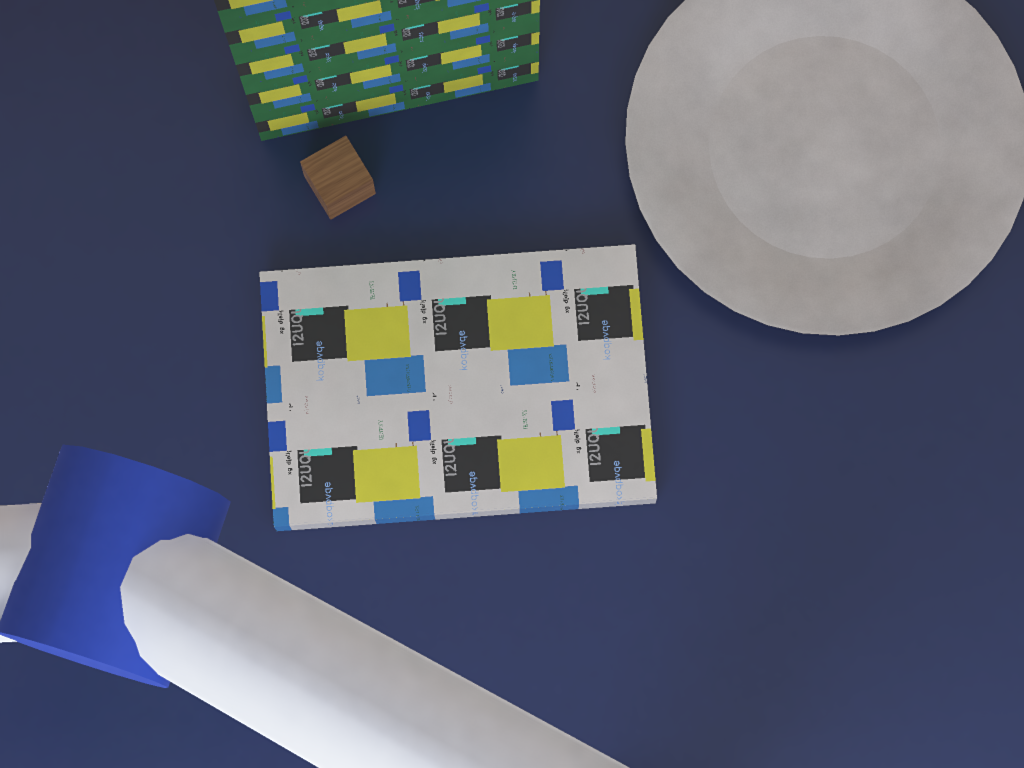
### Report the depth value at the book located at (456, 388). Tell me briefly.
Its depth is about 5.5 ft.

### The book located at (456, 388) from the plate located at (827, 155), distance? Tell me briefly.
Around 1.0 ft, point to point.

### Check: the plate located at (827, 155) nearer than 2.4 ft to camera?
No

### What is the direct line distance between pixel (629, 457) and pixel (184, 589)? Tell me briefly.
About 1.6 ft.

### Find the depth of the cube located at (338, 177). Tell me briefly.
The cube located at (338, 177) sits about 5.6 ft away.

